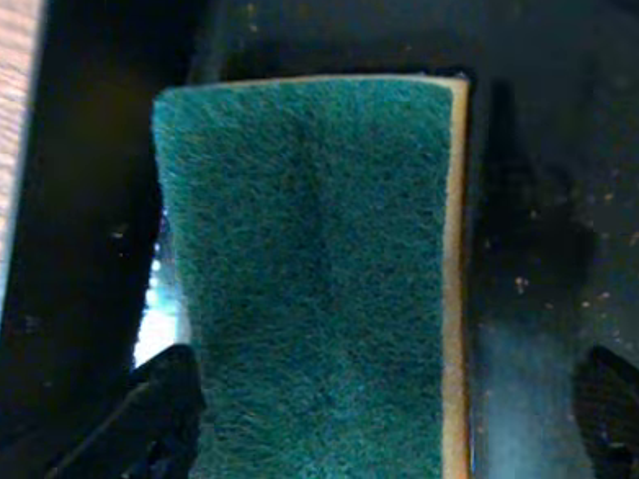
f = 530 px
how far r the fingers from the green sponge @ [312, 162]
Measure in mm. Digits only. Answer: 40
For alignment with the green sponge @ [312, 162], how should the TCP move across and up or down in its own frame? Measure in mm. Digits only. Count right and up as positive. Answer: [-13, 33]
